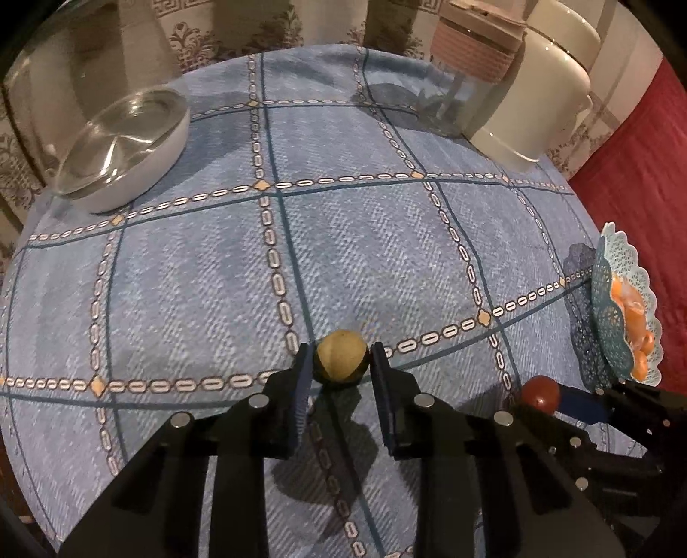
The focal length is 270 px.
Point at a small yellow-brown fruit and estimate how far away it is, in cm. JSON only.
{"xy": [342, 357], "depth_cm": 11.7}
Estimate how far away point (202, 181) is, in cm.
17.4
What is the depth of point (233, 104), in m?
0.217
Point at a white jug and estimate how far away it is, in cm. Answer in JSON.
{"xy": [514, 113], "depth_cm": 20.3}
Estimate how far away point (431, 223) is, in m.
0.184
